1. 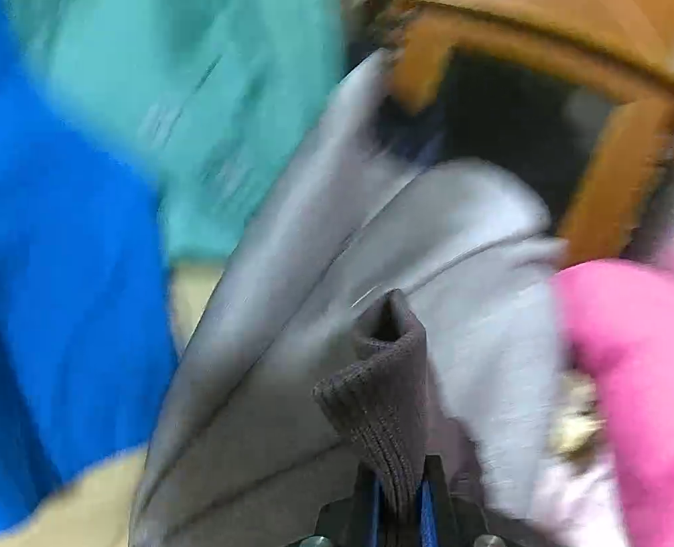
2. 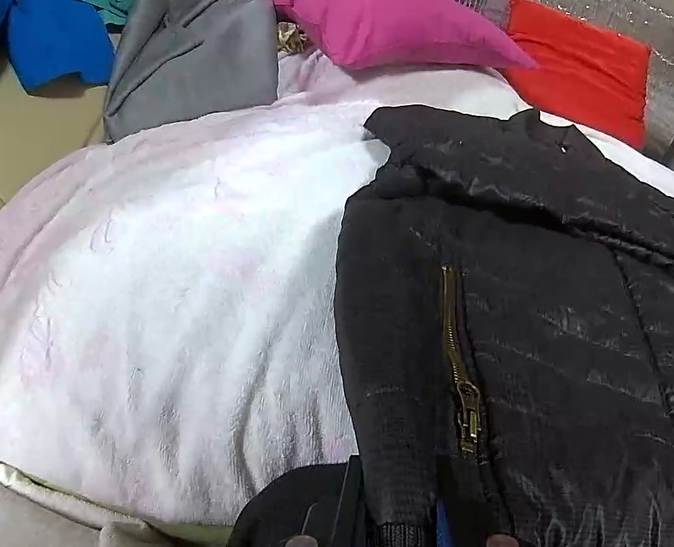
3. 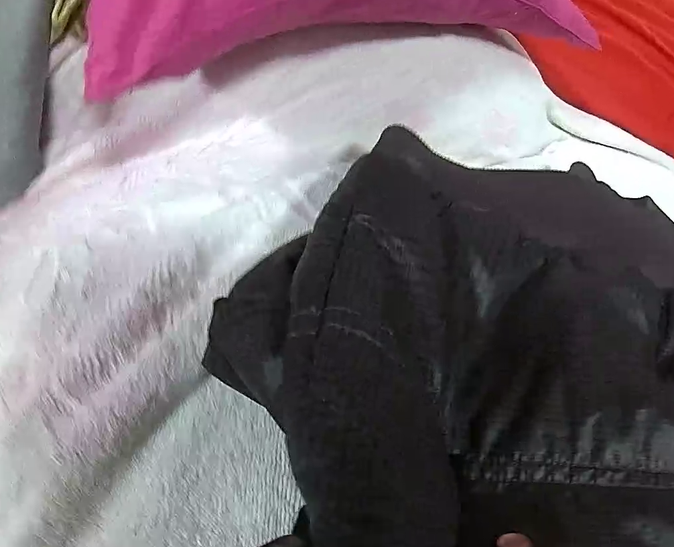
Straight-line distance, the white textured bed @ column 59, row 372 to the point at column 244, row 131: 20 cm.
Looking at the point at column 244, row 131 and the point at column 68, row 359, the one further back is the point at column 244, row 131.
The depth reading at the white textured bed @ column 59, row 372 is 15 cm.
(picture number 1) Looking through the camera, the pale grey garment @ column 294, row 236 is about 27 cm away.
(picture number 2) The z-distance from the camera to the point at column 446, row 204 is 35 cm.
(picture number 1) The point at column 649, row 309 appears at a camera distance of 27 cm.
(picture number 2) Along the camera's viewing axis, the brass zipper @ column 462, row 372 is 22 cm out.
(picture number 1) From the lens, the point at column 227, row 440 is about 21 cm away.
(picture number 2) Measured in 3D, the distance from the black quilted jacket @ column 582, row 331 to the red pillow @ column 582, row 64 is 90 cm.
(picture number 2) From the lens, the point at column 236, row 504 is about 20 cm away.
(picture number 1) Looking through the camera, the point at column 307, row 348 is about 26 cm away.
